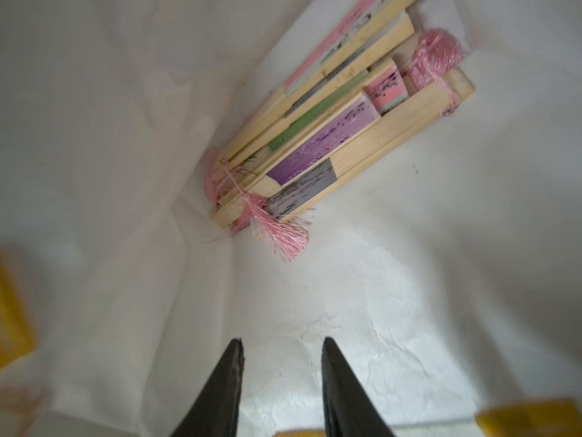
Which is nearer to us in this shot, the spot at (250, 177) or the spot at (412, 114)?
The spot at (412, 114).
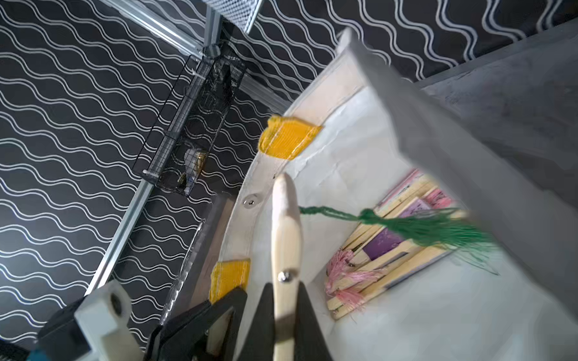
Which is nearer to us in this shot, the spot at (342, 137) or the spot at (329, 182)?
The spot at (342, 137).
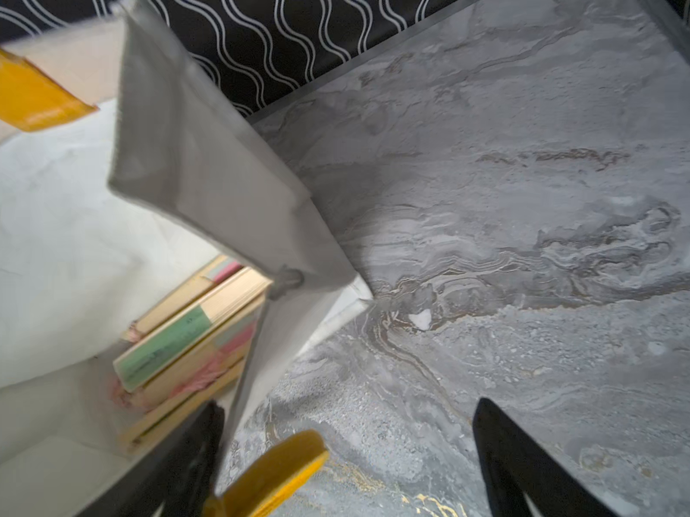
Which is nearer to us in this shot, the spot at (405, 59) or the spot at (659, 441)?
The spot at (659, 441).
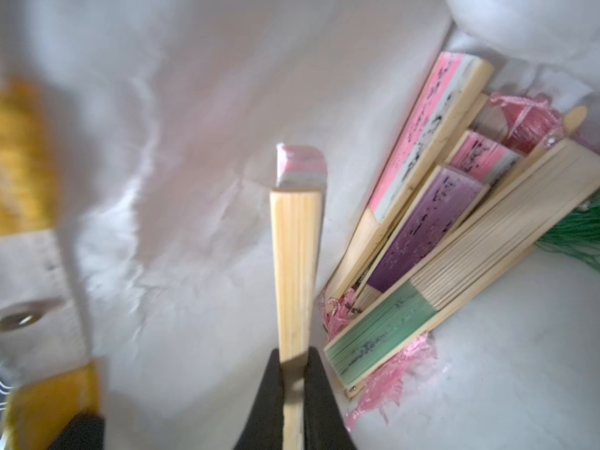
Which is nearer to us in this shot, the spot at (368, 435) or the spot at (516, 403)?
The spot at (516, 403).
